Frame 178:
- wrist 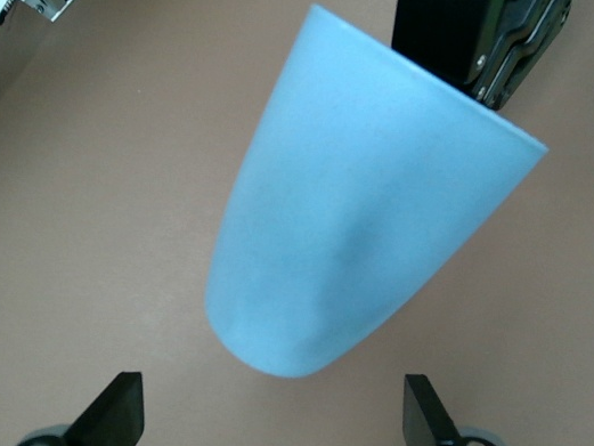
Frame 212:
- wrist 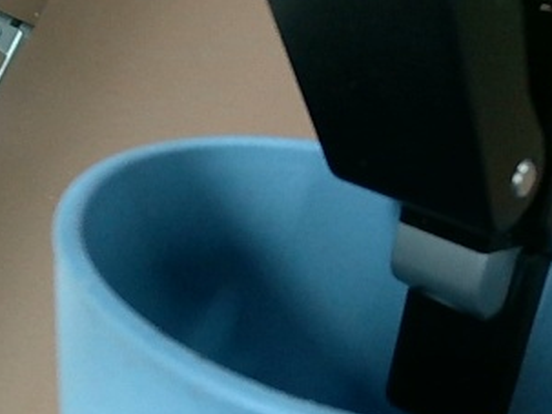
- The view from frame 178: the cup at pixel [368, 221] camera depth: 20 centimeters
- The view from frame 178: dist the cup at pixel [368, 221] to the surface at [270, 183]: 5 centimeters
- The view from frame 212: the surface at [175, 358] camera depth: 9 centimeters
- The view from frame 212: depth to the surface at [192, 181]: 15 centimeters
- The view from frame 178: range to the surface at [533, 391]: 45 centimeters
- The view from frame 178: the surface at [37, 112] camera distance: 47 centimeters
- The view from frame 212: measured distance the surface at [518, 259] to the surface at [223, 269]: 6 centimeters
